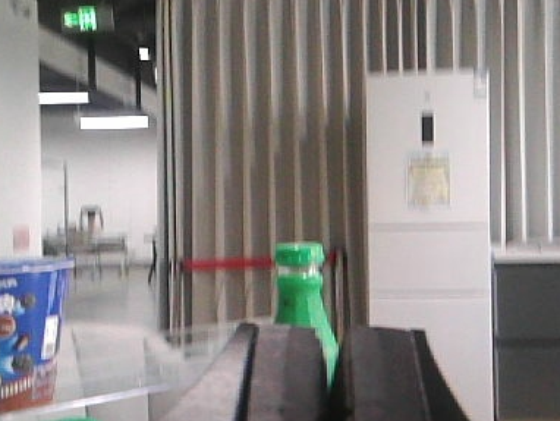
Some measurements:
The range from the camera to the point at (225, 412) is 88 mm.
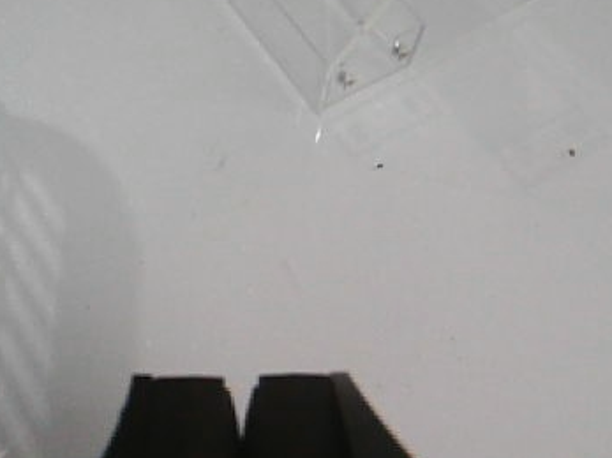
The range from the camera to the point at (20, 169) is 367 mm.
